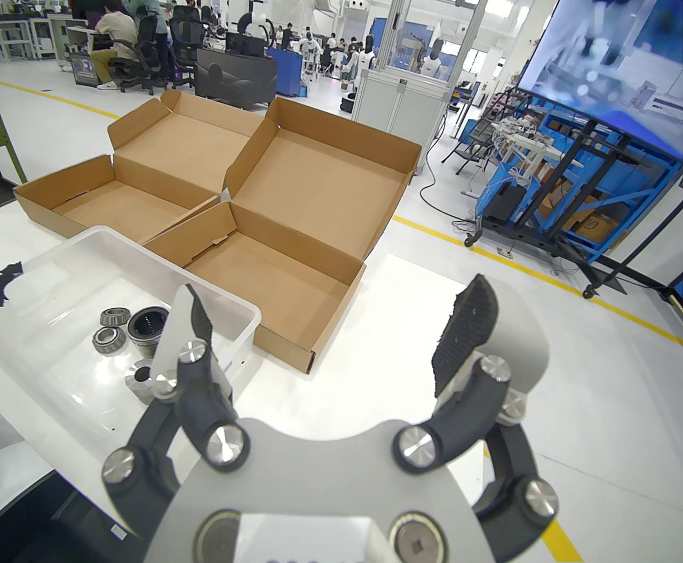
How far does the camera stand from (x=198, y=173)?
555mm

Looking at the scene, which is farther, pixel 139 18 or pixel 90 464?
pixel 139 18

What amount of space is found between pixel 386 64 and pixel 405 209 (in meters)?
1.41

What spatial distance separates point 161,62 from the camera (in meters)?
2.91

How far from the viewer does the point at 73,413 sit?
27.4 cm

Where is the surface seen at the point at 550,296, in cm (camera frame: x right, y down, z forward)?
(144.1, 17.1, 161.8)

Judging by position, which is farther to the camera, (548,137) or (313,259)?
(548,137)

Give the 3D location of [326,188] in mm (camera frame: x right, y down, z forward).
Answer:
(-15, -162, 499)

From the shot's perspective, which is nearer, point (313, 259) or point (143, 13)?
point (313, 259)

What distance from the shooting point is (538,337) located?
75 millimetres

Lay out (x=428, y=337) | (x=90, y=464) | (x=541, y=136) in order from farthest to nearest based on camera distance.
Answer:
(x=541, y=136) → (x=428, y=337) → (x=90, y=464)

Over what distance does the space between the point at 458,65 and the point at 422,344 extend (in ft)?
8.61

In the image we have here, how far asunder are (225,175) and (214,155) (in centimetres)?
15.4

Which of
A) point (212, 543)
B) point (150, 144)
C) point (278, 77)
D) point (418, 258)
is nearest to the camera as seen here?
point (212, 543)

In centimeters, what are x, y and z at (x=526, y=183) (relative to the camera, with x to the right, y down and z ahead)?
(146.6, -66.8, 185.4)

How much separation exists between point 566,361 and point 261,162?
169.5 centimetres

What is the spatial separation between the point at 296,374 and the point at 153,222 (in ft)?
1.43

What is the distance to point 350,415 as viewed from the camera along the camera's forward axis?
338mm

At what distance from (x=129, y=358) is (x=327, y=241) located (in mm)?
344

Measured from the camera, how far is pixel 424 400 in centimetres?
36.9

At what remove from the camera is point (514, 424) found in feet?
0.24

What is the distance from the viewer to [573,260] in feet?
5.88

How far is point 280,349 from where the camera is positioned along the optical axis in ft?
1.15
